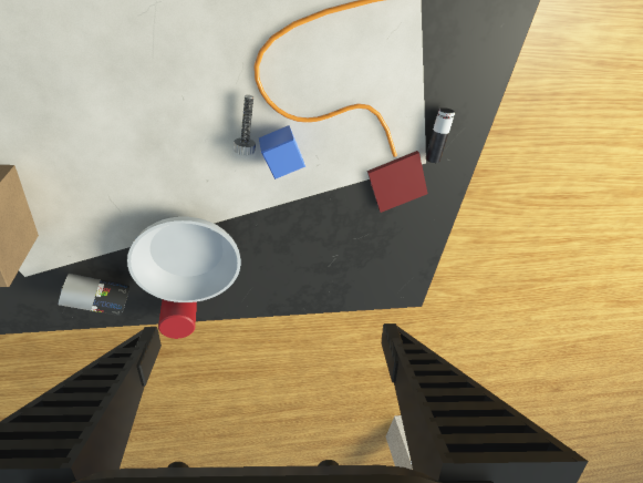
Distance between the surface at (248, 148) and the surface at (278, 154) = 1.1 inches
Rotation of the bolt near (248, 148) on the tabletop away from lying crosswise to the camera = 78°
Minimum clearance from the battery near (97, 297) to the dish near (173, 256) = 0.9 inches
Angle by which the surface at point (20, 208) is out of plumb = 0°
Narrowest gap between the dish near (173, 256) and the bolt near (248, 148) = 3.0 inches
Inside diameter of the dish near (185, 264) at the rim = 4.1 inches
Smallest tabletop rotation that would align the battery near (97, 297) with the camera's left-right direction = 29°
